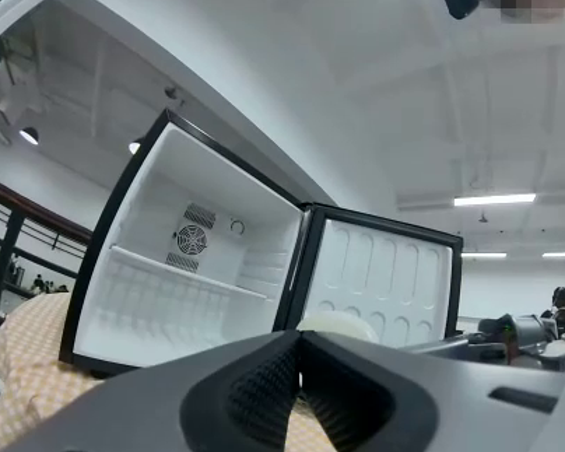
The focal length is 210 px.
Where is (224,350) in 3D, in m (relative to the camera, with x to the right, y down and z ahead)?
(-0.026, 0.055, 0.084)

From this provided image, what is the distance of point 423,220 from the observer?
4179 millimetres

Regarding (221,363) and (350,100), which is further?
(350,100)

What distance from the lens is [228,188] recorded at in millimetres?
508

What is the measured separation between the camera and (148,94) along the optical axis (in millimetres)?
2401

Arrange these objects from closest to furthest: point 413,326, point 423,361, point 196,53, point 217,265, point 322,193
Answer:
point 423,361
point 413,326
point 217,265
point 196,53
point 322,193

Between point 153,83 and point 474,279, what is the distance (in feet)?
23.612

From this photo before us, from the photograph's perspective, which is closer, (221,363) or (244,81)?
(221,363)

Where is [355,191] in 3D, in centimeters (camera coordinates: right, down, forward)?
(104.7, -50.5, 290.0)

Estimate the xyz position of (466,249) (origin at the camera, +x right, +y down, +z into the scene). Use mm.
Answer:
(4267, 541, 3933)

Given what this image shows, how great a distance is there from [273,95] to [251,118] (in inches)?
17.30

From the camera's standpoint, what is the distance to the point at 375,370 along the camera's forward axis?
0.064 m

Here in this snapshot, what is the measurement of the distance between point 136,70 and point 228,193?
9.650 feet

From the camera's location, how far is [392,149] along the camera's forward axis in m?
3.068

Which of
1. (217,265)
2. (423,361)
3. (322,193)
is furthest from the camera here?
(322,193)

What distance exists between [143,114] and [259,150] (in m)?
2.275

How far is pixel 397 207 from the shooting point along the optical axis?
13.670ft

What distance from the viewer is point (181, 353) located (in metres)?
0.388

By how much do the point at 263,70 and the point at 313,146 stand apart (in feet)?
3.013

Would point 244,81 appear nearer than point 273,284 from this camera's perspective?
No

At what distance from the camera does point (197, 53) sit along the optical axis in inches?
48.46

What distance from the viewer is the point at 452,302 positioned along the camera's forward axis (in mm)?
401

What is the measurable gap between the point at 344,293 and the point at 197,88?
1630 mm
